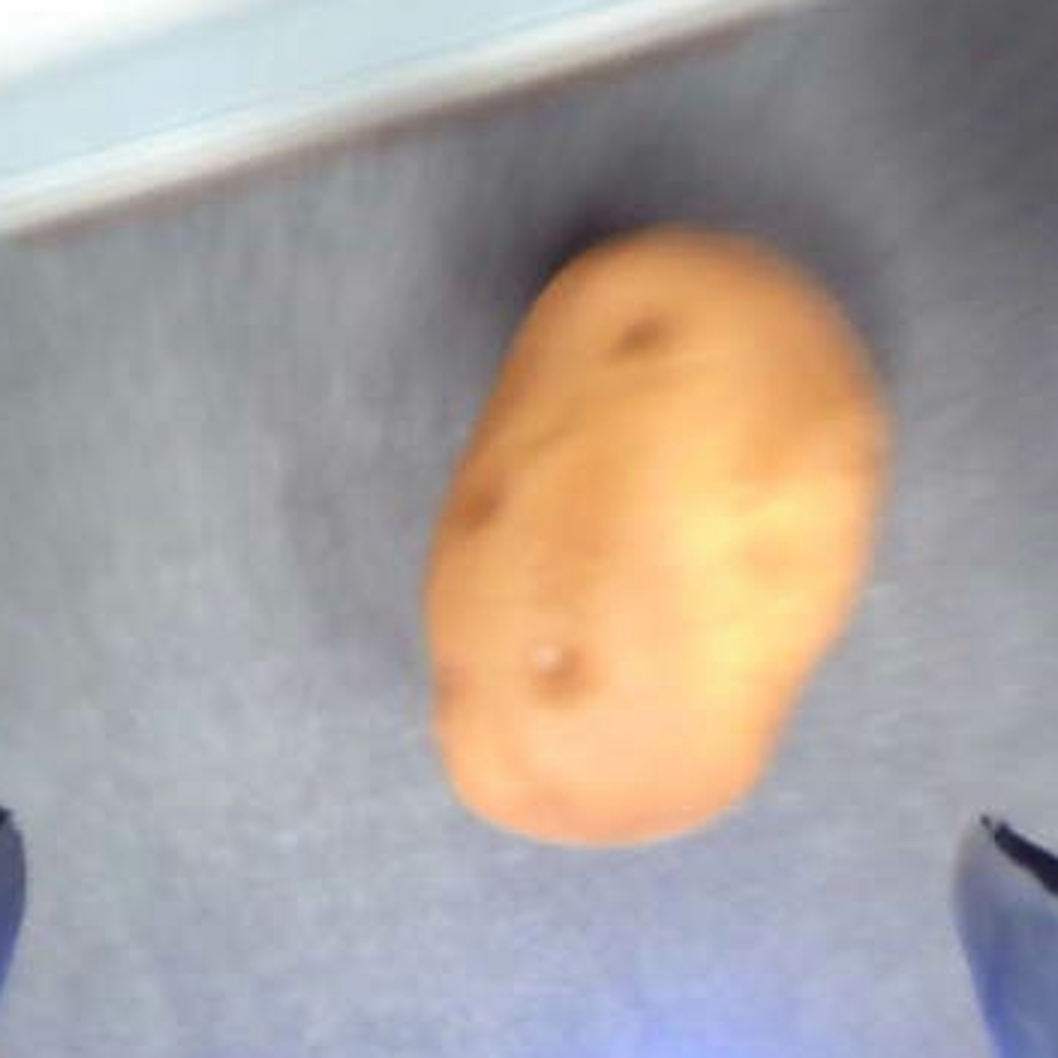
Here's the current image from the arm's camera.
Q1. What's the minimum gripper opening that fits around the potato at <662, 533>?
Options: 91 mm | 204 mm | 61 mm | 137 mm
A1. 61 mm

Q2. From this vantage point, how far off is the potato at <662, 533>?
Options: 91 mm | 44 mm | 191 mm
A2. 191 mm

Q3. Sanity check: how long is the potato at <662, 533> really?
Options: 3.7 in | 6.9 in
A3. 3.7 in

